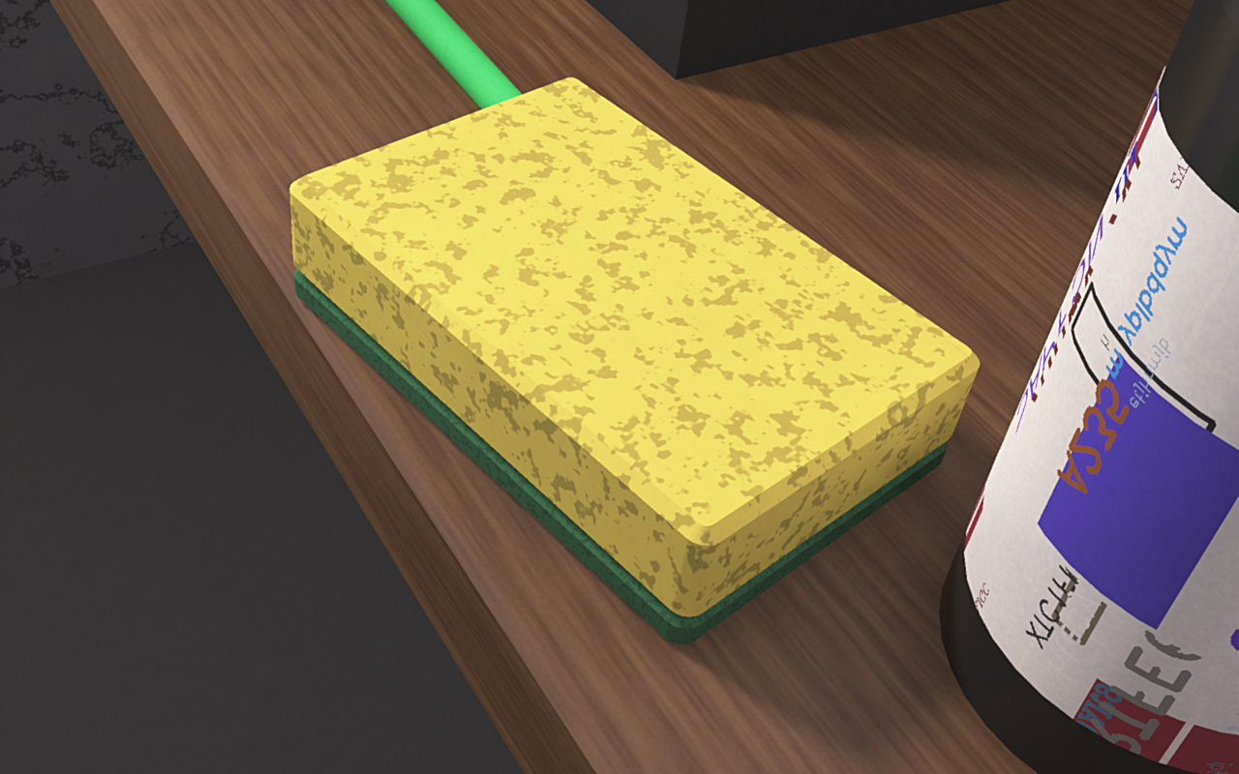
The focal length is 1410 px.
Q1. Estimate, in the real 3D scene, the distance from the spot at pixel <229, 739> to the sponge at pixel <628, 345>. In cm, please.
A1. In the real scene, the spot at pixel <229, 739> and the sponge at pixel <628, 345> are separated by 97.5 centimetres, point to point.

Q2. Estimate, in the real 3D scene, the distance from the spot at pixel <476, 163> to the spot at pixel <732, 273>. In cm, please.
A2. In the real scene, the spot at pixel <476, 163> and the spot at pixel <732, 273> are separated by 5.4 centimetres, point to point.

Q3. Estimate, in the real 3D scene, the distance from the spot at pixel <1143, 99> to the spot at pixel <654, 470>. In cm, please.
A3. In the real scene, the spot at pixel <1143, 99> and the spot at pixel <654, 470> are separated by 22.2 centimetres, point to point.

